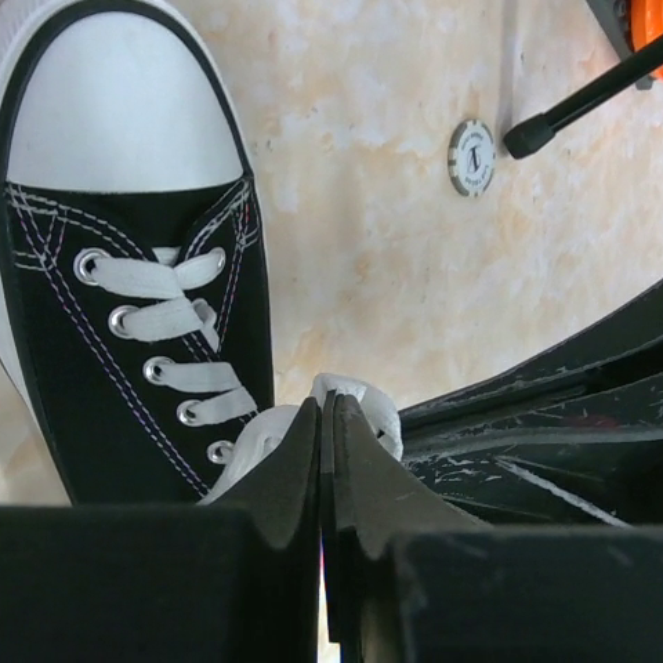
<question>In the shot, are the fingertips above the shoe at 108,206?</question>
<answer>no</answer>
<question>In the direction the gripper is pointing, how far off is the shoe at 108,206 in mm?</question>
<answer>39</answer>
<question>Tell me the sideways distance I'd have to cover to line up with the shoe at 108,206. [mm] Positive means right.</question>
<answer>-56</answer>
